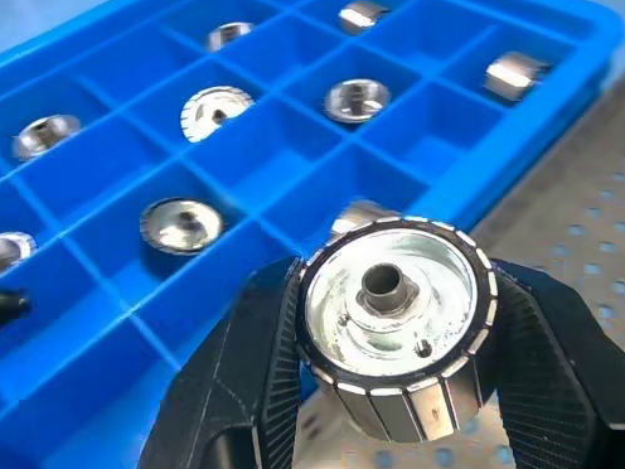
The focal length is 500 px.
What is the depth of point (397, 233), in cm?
9.4
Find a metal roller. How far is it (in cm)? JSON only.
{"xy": [395, 339], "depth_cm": 8.0}
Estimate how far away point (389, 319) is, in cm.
8.2
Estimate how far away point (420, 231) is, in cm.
9.3
